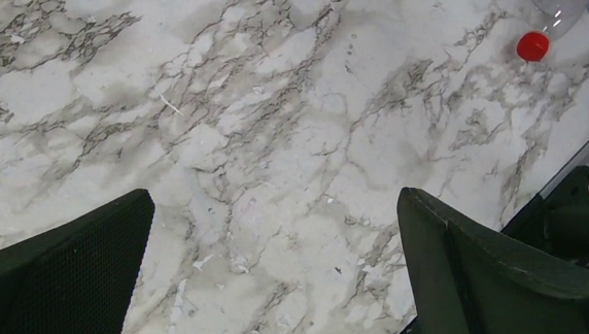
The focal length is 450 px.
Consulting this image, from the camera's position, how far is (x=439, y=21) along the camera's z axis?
49.6cm

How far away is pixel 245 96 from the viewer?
1.307 feet

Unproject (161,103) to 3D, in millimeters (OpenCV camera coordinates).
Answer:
(-111, -53, 369)

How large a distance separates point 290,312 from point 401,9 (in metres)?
0.330

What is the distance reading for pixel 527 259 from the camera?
0.087 metres

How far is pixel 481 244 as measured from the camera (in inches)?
3.75

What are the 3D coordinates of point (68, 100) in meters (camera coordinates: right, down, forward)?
(-0.174, -0.051, 0.341)

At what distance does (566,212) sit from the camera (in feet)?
1.680

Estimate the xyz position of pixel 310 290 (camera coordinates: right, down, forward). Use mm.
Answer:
(15, 111, 413)

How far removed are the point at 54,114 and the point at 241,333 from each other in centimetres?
23.2

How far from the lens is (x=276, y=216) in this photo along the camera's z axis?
0.404 meters

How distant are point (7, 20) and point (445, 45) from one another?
423mm

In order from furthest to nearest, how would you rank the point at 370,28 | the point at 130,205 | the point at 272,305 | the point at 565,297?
the point at 370,28
the point at 272,305
the point at 130,205
the point at 565,297

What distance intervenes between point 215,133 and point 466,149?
0.936ft

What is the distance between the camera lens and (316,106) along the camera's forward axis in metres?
0.427

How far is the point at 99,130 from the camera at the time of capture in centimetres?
34.9

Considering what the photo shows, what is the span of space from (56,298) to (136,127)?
0.287m

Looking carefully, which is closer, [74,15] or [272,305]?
[74,15]

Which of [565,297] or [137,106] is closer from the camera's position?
[565,297]

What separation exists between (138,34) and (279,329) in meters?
0.280

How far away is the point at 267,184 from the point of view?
1.320ft

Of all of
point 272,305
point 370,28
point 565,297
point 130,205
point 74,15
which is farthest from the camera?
point 370,28
